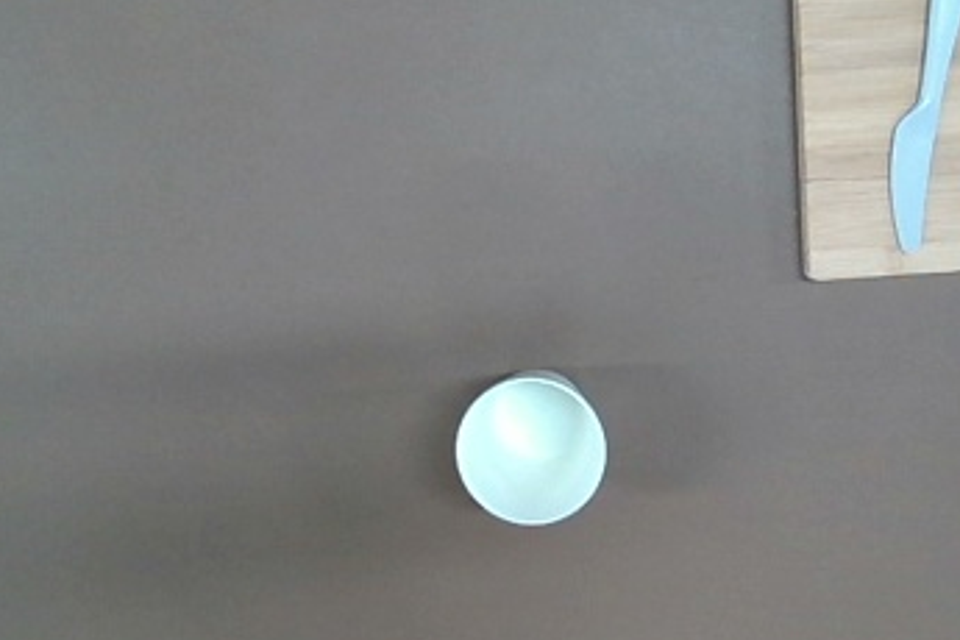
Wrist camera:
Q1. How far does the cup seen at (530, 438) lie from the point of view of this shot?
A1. 60.6 cm

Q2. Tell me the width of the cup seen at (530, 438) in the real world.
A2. 7.8 cm

